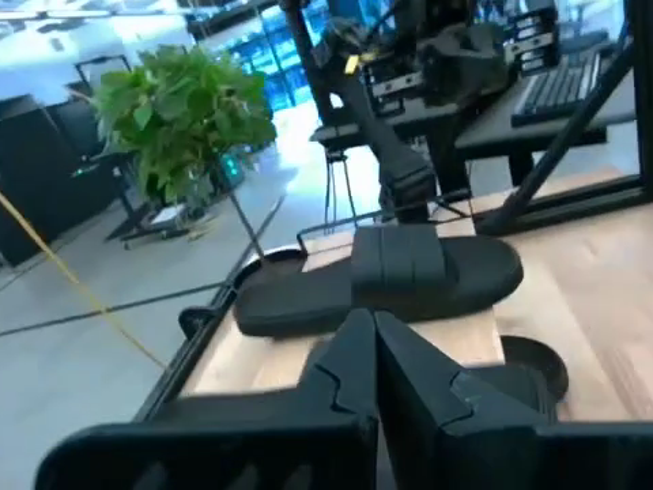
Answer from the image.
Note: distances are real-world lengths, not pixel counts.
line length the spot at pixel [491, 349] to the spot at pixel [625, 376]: 21.0 cm
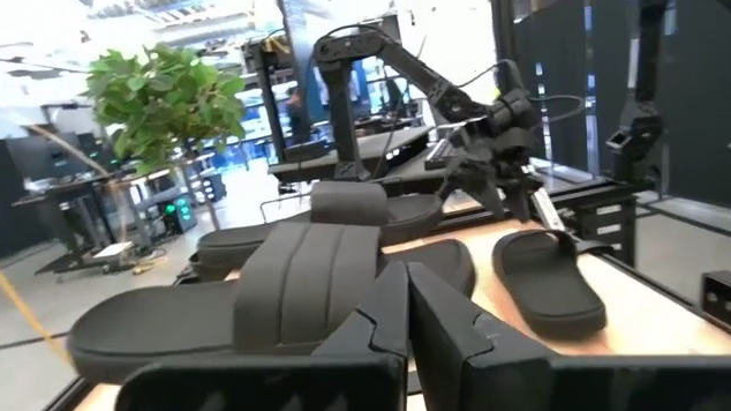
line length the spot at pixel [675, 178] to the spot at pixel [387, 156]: 234.0 cm
